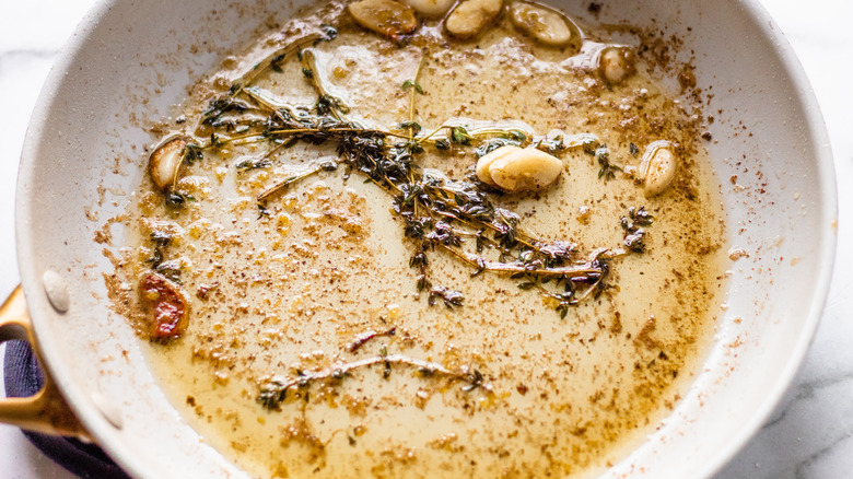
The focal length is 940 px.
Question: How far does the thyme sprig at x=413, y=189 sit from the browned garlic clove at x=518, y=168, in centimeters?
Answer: 3 centimeters

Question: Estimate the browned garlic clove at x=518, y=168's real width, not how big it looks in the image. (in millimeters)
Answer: 12 millimeters

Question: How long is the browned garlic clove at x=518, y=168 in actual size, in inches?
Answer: 1 inch

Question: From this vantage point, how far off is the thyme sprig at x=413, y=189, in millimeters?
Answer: 262 millimeters

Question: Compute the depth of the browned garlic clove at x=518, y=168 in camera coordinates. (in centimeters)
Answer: 26 centimeters

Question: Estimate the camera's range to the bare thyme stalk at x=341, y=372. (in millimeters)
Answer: 251 millimeters

